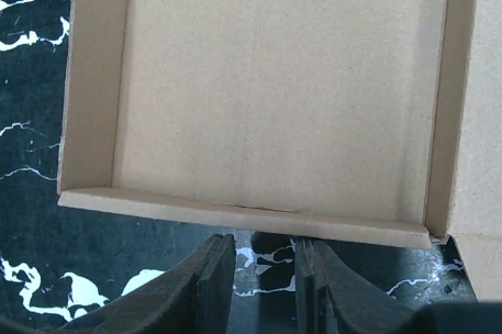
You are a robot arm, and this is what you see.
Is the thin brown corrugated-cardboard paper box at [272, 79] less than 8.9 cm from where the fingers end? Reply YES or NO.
YES
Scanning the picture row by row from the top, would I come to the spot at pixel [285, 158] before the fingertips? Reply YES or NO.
YES
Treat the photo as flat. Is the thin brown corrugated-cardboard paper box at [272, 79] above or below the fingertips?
above
